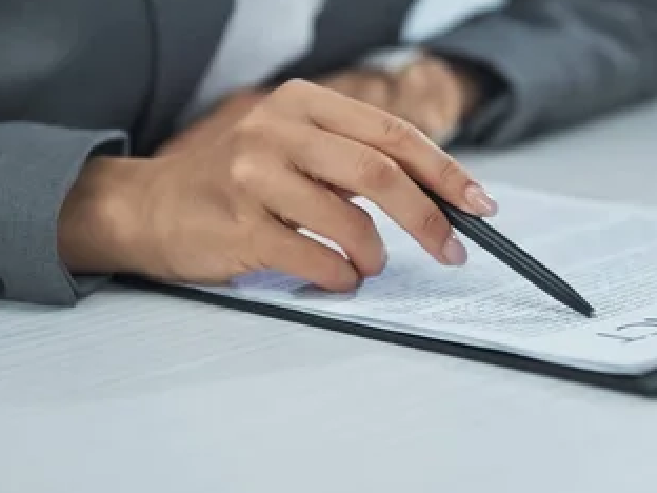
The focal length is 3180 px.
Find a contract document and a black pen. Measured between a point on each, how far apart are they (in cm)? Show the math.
Contract document: at (605, 268), depth ≈ 123.7 cm
Black pen: at (512, 255), depth ≈ 119.6 cm
Gap in the image plane ≈ 3.8 cm
Depth gap = 123.7 - 119.6 = 4.1 cm
Straight-line distance = √(gap in the image plane² + depth gap²) = √(3.8² + 4.1²) = 5.6 cm
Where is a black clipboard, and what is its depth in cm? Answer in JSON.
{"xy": [651, 380], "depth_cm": 110.0}
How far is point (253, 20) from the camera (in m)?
1.52
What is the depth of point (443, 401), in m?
1.10
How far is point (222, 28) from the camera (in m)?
1.49
